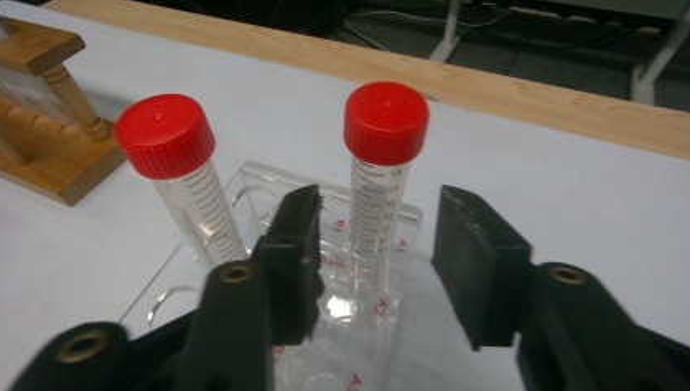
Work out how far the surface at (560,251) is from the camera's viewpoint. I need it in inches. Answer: 8.1 inches
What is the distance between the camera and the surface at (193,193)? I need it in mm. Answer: 95 millimeters
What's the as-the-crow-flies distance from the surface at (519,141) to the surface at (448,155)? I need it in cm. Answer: 5.7 centimeters
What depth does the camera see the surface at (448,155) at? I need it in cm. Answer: 25.7 centimeters
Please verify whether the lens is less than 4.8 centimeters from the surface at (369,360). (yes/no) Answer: No
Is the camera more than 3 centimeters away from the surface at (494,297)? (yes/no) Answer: Yes
